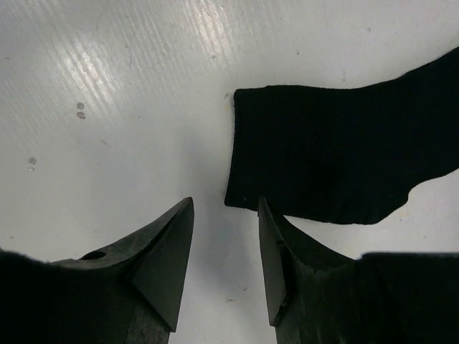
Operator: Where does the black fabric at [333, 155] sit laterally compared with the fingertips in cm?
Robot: Right: 7.2 cm.
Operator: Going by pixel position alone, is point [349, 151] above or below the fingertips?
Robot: Above.
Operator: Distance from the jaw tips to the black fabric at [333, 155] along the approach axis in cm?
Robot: 5.0 cm.
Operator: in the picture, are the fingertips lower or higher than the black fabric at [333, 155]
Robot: Lower.
